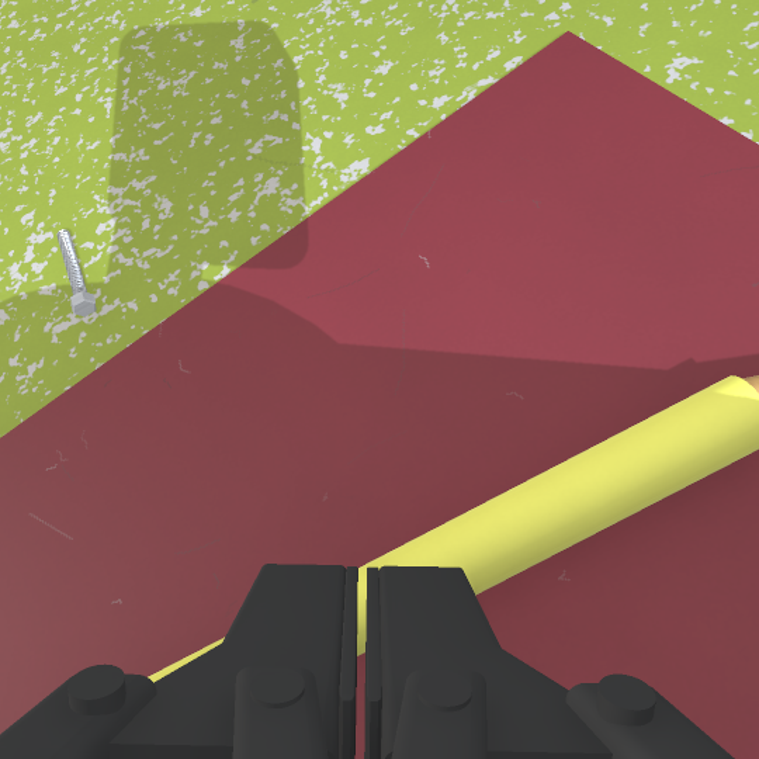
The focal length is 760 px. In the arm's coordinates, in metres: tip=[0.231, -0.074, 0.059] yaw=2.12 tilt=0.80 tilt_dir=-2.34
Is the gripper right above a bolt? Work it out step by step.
Bolt: at (75, 274)
Spot straight below the gripper: (401, 664)
Offset right in the image ≈ -0.071 m
Offset up in the image ≈ 0.081 m
Image right, in the arm's axes = (cos(yaw), sin(yaw)) = (cos(2.12), sin(2.12)) = (-0.522, 0.853)
Image up, in the arm's axes = (-sin(yaw), cos(yaw)) = (-0.853, -0.522)
Move = offset right × image right + offset up × image up = -0.071 × (-0.522, 0.853) + 0.081 × (-0.853, -0.522) = (-0.032, -0.103) m
New position = tip + move = (0.231, -0.074) + (-0.032, -0.103) = (0.199, -0.177) m
Distance to move = √((-0.032)² + (-0.103)²) = 0.108 m
Lined up (within 0.02 m)? 0.108 ≥ 0.02, so no
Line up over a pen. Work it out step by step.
Pen: at (603, 482)
Spot straight below the gripper: (401, 664)
Offset right in the image ≈ 0.031 m
Offset up in the image ≈ 0.021 m
Image right, in the arm's axes = (cos(yaw), sin(yaw)) = (cos(2.12), sin(2.12)) = (-0.522, 0.853)
Image up, in the arm's axes = (-sin(yaw), cos(yaw)) = (-0.853, -0.522)
Move = offset right × image right + offset up × image up = 0.031 × (-0.522, 0.853) + 0.021 × (-0.853, -0.522) = (-0.034, 0.015) m
New position = tip + move = (0.231, -0.074) + (-0.034, 0.015) = (0.197, -0.059) m
Distance to move = √((-0.034)² + 0.015²) = 0.037 m
Lined up before moving (within 0.02 m)? 0.037 ≥ 0.02, so no
